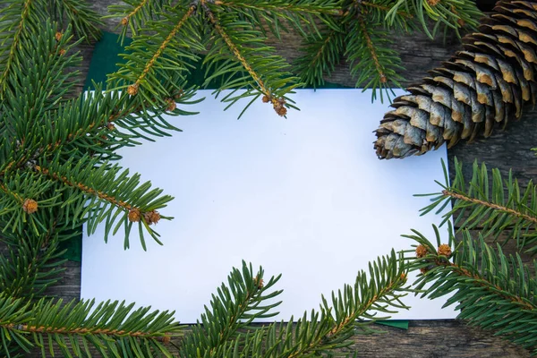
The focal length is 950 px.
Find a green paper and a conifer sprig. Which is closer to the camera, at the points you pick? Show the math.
Green paper: pixel (99, 75), depth: about 58.3 cm
Conifer sprig: pixel (106, 197), depth: about 47.4 cm
Compare the depths: 47.4 < 58.3
Closer to the camera: conifer sprig
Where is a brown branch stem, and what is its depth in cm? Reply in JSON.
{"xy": [85, 189], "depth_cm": 48.2}
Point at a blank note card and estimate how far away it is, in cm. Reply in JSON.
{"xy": [269, 205], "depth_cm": 56.9}
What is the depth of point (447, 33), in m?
0.590
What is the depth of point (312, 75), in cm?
56.9
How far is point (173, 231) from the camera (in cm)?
56.5
